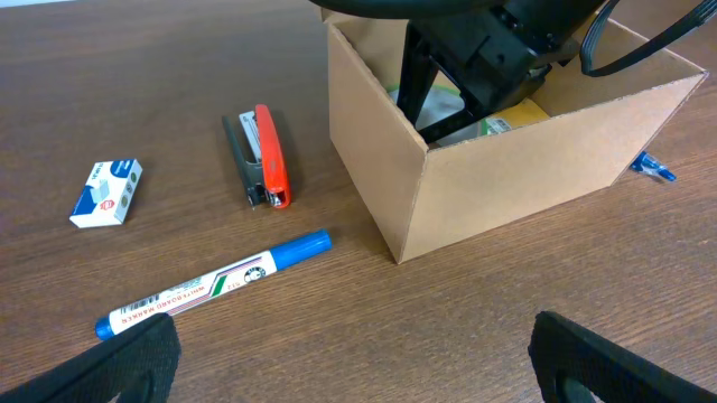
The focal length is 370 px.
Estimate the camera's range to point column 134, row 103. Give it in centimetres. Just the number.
33.8

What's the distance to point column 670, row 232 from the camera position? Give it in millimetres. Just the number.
264

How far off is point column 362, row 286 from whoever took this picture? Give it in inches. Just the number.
9.1

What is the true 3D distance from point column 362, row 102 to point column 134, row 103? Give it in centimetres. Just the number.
24.5

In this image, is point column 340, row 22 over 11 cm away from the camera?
yes

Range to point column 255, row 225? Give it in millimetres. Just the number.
257

